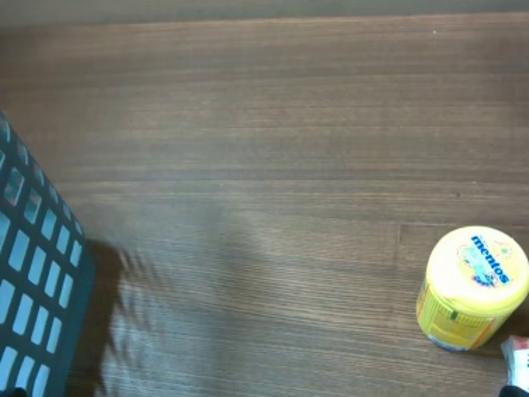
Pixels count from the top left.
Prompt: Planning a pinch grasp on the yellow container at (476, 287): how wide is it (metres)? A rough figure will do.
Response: 0.05

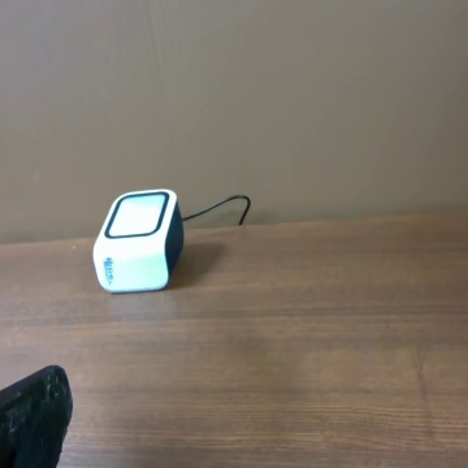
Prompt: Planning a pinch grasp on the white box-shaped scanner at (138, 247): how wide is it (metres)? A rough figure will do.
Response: 0.10

